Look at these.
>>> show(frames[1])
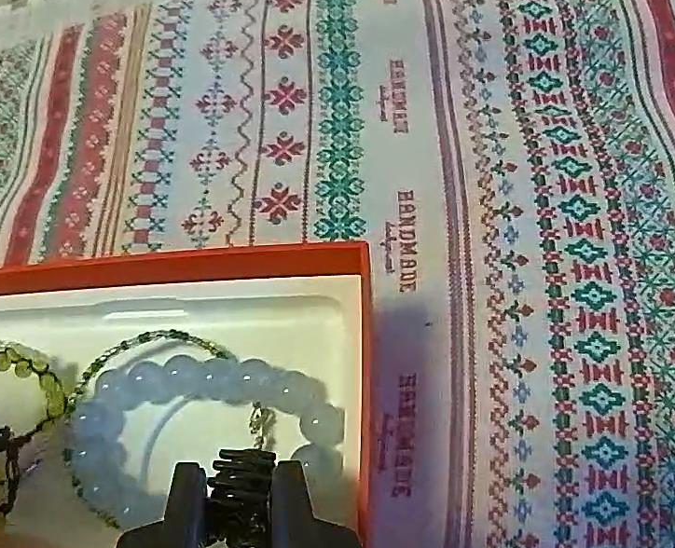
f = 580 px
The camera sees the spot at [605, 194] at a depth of 224 mm.
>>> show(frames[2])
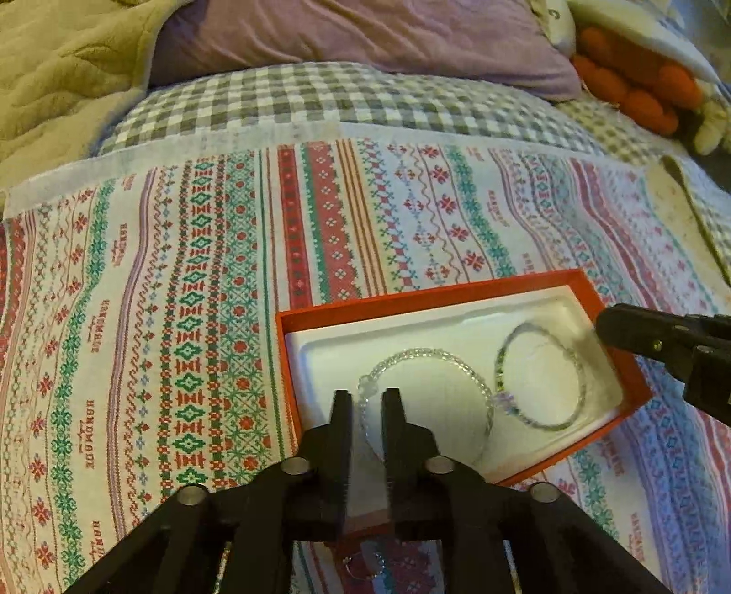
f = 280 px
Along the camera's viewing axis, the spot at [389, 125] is 279 mm out.
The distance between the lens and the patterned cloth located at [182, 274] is 201 mm.
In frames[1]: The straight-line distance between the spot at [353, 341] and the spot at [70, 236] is 154 mm.
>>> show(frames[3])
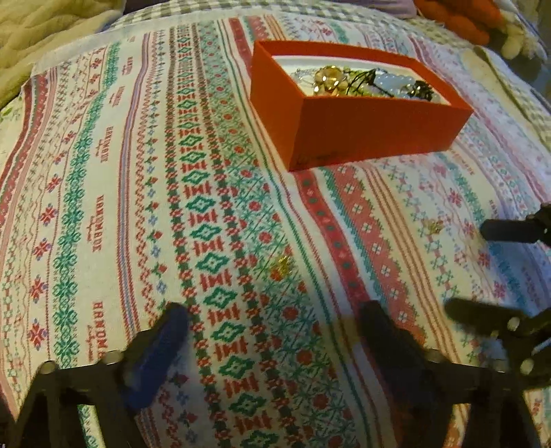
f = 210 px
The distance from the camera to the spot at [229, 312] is 117 mm.
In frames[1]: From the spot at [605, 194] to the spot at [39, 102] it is 296 mm.
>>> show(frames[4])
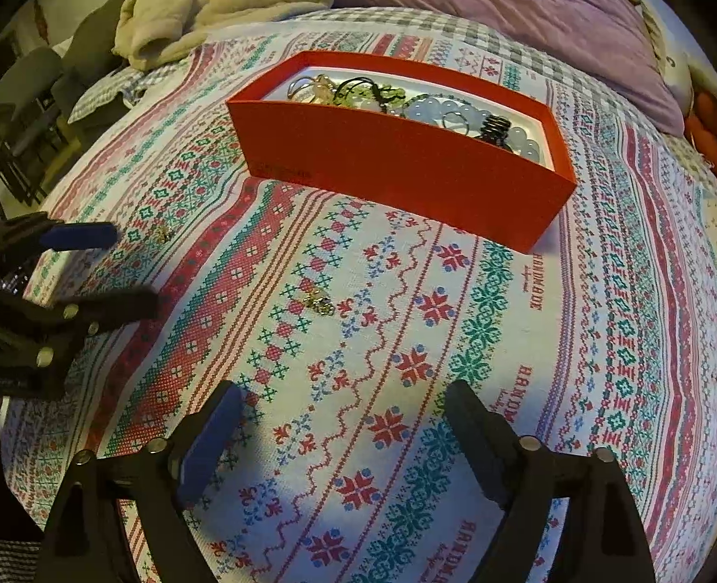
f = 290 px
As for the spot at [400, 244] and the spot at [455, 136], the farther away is the spot at [400, 244].
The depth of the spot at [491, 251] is 156 mm.
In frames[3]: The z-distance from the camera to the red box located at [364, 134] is 157 mm.
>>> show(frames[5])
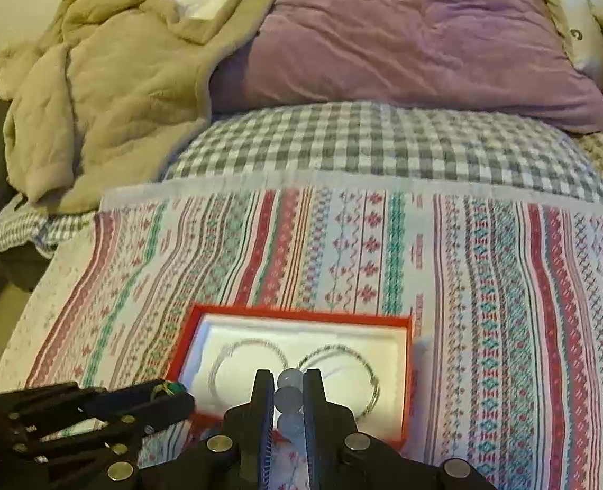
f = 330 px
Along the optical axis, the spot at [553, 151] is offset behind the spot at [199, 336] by 124 mm.
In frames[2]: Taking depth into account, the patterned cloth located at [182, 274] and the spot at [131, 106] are 343 mm apart.
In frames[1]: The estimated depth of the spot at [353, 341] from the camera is 172 mm.
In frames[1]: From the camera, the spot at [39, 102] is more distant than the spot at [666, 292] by 89 mm.
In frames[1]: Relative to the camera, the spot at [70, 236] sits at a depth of 247 mm.
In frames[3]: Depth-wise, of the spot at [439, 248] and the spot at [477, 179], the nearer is the spot at [439, 248].
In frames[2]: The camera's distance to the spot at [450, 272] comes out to 218 mm.
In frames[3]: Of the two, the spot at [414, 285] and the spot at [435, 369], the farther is the spot at [414, 285].
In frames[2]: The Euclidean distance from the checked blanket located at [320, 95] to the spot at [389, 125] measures 87 mm.
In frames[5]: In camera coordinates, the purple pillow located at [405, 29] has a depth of 506 mm.
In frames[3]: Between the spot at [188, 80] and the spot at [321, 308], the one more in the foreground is the spot at [321, 308].
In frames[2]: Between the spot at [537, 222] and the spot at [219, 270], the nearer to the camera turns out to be the spot at [219, 270].
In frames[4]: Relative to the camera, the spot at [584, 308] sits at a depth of 134 mm.
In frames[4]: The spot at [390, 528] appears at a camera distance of 92 mm.
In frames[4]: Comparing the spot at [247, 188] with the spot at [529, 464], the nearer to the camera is the spot at [529, 464].
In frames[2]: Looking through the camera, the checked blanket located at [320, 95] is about 293 mm away.
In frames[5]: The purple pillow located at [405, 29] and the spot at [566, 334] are 572 mm apart.
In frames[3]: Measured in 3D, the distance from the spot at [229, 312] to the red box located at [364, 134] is 142 mm.
